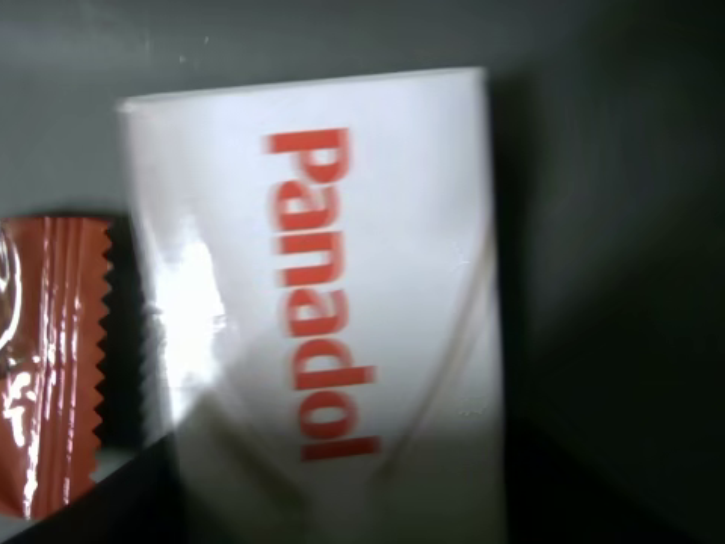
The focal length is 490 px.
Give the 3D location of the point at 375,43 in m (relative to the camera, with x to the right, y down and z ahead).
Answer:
(0.002, -0.041, 0.088)

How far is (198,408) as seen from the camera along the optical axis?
71 millimetres

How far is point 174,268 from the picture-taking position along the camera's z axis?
0.069 metres

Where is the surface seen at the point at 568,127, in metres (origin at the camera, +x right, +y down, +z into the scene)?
(0.040, -0.028, 0.095)

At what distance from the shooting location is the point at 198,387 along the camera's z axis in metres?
0.070

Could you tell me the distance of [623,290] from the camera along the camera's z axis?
0.325ft

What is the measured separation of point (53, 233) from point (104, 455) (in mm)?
44

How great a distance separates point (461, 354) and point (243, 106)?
47 mm

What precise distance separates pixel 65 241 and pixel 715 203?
122 millimetres

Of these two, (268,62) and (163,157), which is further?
(268,62)

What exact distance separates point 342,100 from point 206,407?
0.156ft

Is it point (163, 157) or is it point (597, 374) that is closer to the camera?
point (163, 157)

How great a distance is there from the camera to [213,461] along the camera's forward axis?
71 millimetres

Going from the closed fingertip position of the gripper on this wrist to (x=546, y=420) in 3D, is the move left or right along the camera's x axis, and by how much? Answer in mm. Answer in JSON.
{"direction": "right", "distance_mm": 41}

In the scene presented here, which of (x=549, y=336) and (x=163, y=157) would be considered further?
(x=549, y=336)

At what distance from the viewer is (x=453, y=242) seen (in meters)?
0.071

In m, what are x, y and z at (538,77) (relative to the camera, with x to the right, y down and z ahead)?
(0.033, -0.036, 0.092)

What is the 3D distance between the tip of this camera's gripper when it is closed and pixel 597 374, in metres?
0.053

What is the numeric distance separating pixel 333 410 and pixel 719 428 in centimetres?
8.6

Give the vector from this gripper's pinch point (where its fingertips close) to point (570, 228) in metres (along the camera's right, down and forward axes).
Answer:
(0.044, -0.042, 0.003)

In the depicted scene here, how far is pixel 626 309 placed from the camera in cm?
9.9

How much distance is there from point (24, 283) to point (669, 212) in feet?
0.394

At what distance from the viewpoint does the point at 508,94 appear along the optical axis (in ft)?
0.303

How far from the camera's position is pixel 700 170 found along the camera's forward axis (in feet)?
0.318
